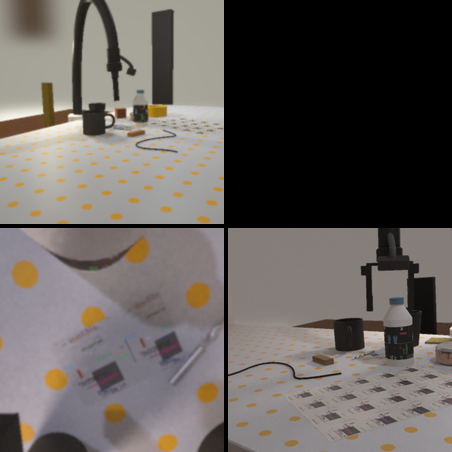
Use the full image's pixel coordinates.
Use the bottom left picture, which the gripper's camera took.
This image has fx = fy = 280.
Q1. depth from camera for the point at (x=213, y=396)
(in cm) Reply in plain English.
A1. The depth of the point at (x=213, y=396) is 21.6 centimetres.

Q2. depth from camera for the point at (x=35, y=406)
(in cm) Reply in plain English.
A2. The depth of the point at (x=35, y=406) is 20.8 centimetres.

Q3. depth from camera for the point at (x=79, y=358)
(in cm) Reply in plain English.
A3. The depth of the point at (x=79, y=358) is 20.3 centimetres.

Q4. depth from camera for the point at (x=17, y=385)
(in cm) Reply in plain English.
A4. The depth of the point at (x=17, y=385) is 20.5 centimetres.

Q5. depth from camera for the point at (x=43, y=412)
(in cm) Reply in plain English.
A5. The depth of the point at (x=43, y=412) is 20.9 centimetres.

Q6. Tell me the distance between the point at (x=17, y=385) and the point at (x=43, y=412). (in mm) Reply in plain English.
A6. The point at (x=17, y=385) and the point at (x=43, y=412) sit about 29 millimetres from each other.

